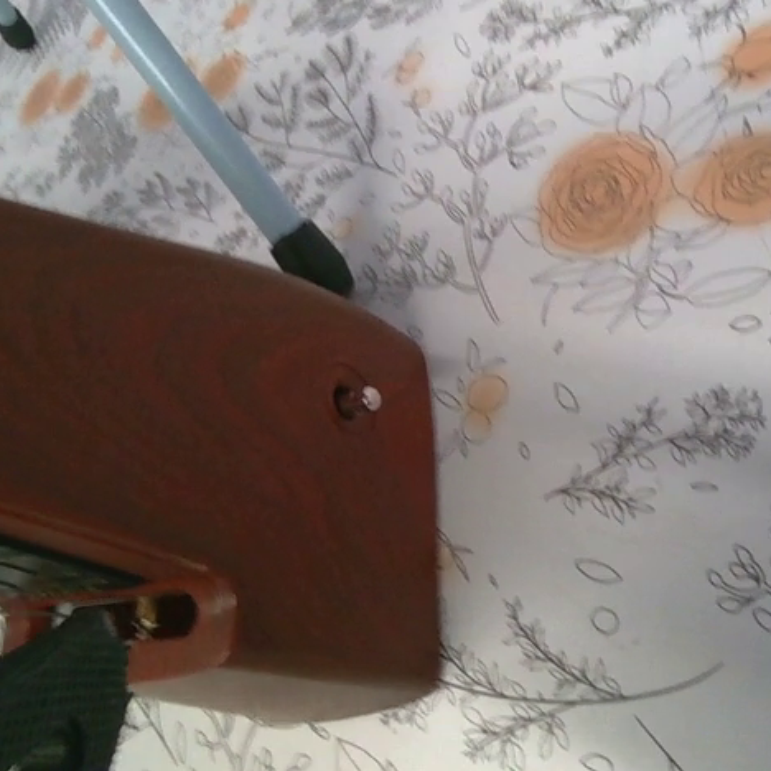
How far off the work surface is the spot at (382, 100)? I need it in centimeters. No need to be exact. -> 0
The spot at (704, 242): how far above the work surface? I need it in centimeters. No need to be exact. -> 0
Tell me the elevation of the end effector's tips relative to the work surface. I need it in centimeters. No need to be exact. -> 8
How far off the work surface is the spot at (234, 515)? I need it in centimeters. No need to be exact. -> 7
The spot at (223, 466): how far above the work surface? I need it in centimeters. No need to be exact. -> 7
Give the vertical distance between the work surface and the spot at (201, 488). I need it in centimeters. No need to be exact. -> 7
